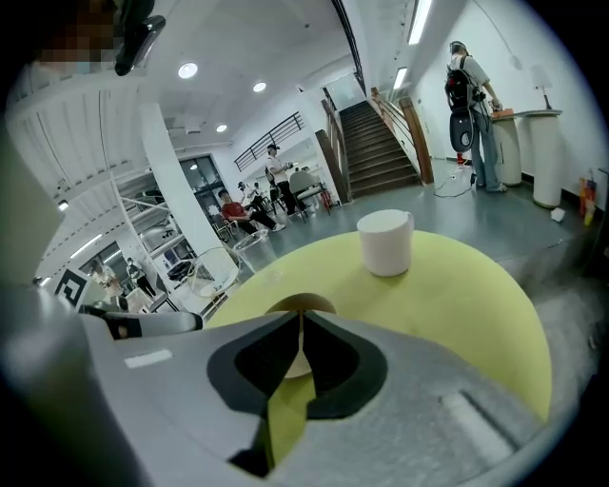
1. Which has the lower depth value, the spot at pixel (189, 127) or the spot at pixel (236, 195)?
the spot at pixel (189, 127)
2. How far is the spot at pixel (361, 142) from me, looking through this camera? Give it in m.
2.95 m
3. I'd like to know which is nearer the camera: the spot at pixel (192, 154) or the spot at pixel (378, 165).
the spot at pixel (378, 165)
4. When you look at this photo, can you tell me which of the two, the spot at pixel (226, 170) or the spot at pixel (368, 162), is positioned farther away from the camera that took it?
the spot at pixel (226, 170)
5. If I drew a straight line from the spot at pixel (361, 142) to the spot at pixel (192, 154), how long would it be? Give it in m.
7.52 m
